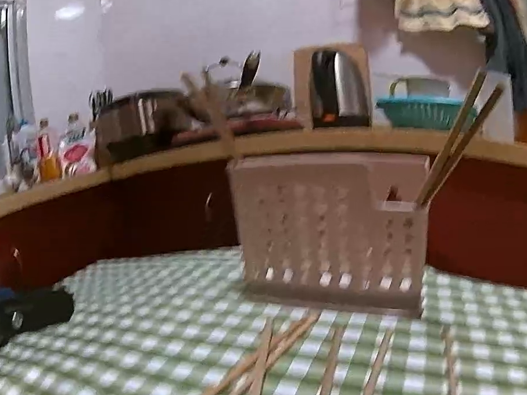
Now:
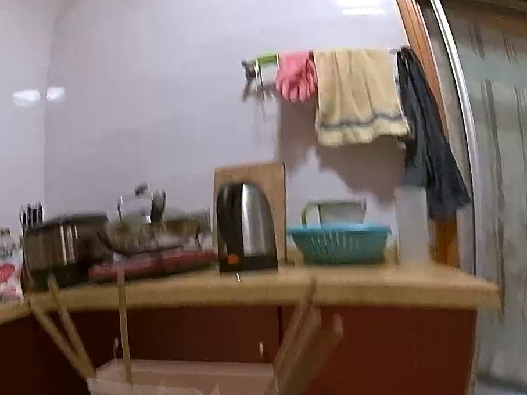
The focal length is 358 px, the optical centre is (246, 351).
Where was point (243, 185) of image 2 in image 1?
[335, 52]
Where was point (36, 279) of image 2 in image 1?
[113, 151]
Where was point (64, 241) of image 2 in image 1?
[142, 113]
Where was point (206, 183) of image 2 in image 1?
[285, 65]
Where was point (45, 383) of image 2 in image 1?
[124, 251]
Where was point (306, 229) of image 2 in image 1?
[395, 99]
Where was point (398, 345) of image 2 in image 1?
[498, 203]
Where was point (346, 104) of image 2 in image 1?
out of view
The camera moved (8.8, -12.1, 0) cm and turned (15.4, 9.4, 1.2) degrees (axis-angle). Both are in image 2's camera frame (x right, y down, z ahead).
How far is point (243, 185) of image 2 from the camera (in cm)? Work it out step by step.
In image 1: (335, 52)
Lens distortion: too large to triangulate
Estimated depth ~ 78.3 cm
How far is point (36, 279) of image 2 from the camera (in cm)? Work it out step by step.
In image 1: (113, 151)
Lens distortion: too large to triangulate
Estimated depth ~ 99.5 cm
